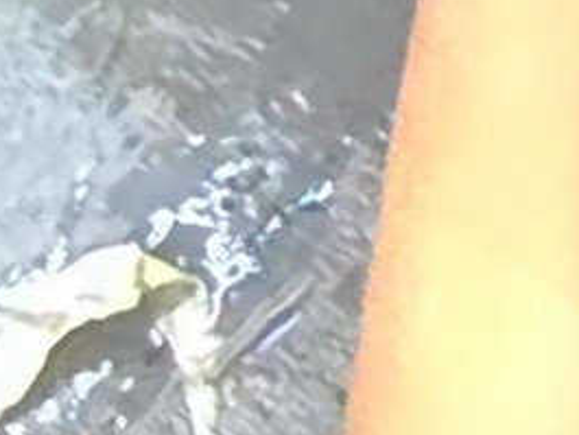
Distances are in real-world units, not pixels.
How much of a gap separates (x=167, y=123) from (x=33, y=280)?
112 mm

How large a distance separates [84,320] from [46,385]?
0.036 m

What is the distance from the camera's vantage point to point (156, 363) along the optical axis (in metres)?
0.731

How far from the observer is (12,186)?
2.583ft

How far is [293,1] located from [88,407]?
26.5cm

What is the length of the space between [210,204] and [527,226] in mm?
522

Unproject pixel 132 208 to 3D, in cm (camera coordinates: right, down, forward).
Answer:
(-8.1, -0.5, 78.0)

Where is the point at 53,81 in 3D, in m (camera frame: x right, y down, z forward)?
(-0.127, -0.073, 0.816)

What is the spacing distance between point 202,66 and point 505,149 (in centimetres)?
57.1

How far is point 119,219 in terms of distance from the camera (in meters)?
0.776

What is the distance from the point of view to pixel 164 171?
2.589 feet

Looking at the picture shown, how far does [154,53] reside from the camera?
826mm

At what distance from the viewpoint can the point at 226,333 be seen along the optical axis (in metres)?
0.740

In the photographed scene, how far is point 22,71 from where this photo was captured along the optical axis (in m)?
0.820

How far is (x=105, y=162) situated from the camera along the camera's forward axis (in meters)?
0.793

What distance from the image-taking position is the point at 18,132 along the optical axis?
0.801m

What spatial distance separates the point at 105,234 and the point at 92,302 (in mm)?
60

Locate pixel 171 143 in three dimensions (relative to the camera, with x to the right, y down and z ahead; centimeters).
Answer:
(-6.2, -3.9, 79.7)
